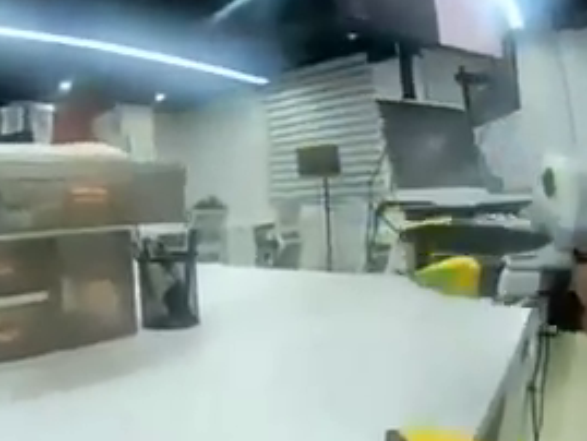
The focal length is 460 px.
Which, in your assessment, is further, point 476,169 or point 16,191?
point 476,169

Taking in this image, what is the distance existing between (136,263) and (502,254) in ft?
1.381

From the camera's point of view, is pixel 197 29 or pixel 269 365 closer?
pixel 269 365

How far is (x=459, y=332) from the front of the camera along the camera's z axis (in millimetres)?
517

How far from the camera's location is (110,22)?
11.546 ft

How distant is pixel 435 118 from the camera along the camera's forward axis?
3.641ft

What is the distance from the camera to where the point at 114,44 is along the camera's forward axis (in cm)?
386.3

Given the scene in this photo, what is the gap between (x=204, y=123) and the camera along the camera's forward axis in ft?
17.912

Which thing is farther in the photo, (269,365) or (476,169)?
(476,169)

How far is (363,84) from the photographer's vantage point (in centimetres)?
490.6

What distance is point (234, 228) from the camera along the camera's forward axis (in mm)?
4411

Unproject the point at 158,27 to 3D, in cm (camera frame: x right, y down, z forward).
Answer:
(-115.0, -176.3, 379.5)

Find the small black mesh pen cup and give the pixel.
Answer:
(166,284)

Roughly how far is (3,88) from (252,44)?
290.0 centimetres

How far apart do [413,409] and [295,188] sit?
15.642 feet

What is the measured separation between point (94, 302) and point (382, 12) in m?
0.839

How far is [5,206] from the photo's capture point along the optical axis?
0.325m

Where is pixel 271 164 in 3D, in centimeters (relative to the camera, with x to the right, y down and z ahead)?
(-23.8, -61.9, 516.9)
